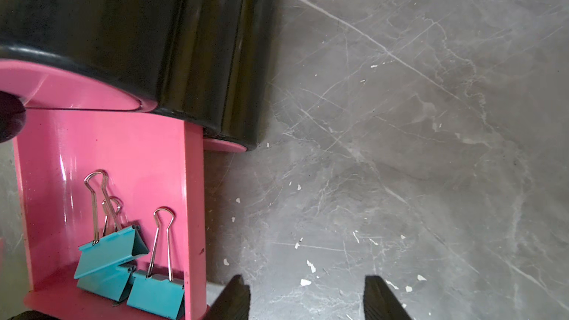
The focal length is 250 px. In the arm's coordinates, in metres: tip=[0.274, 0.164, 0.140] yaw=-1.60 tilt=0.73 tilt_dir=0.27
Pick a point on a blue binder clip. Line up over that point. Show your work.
Blue binder clip: pixel (156, 297)
Going straight down, the gripper lands at: (341, 243)
Error right in the picture ≈ -0.147 m
Error up in the picture ≈ -0.039 m
Picture right, in the arm's axes = (cos(yaw), sin(yaw)) = (cos(-1.60), sin(-1.60)) = (-0.029, -1.000)
Picture up, in the arm's axes = (-sin(yaw), cos(yaw)) = (1.000, -0.029)
Move = error right × picture right + error up × picture up = -0.147 × (-0.029, -1.000) + (-0.039) × (1.000, -0.029) = (-0.035, 0.148) m
New position = tip + move = (0.274, 0.164) + (-0.035, 0.148) = (0.239, 0.312) m
Length of the move = √((-0.035)² + 0.148²) = 0.152 m
Lined up before the move (within 0.02 m)? 0.152 ≥ 0.02, so no
